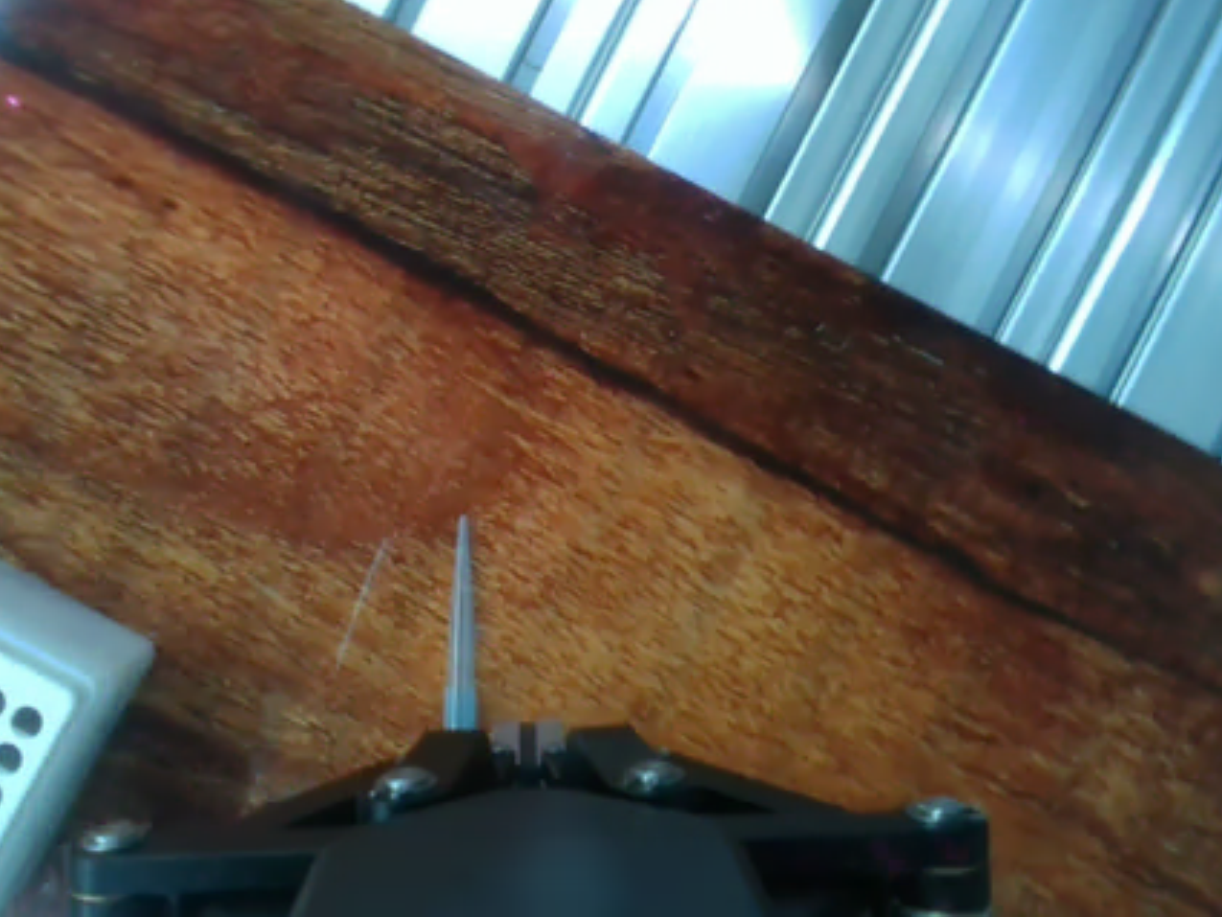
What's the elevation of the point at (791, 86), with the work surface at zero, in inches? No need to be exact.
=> 0 in
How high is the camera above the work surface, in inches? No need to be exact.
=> 15 in
